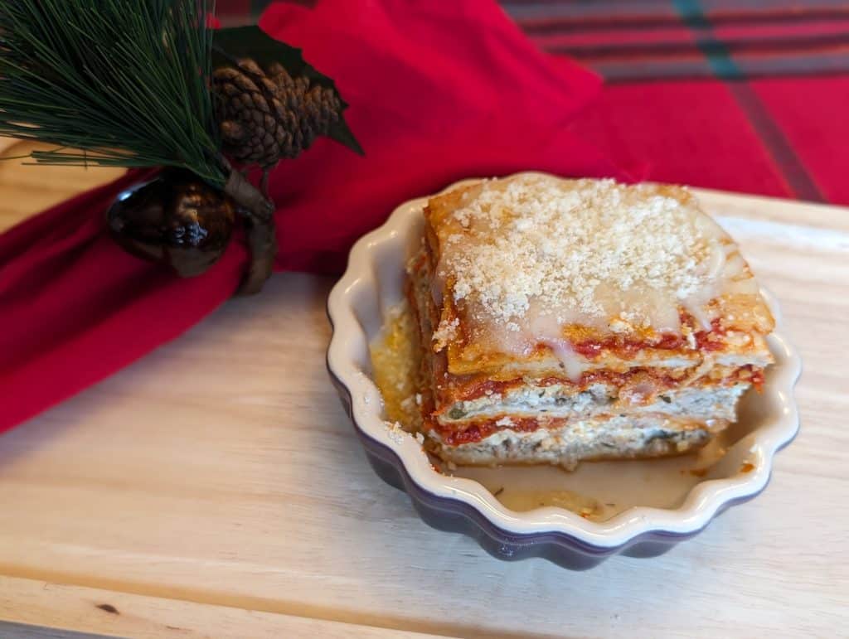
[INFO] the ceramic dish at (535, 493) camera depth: 324 mm.
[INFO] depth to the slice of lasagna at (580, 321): 299 mm.
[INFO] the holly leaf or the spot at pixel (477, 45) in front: The holly leaf.
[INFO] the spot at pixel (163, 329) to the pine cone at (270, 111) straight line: 83 mm.
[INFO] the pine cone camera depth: 309 mm.
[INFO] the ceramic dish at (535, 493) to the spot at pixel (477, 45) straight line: 170 mm.
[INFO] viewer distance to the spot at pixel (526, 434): 320 mm.
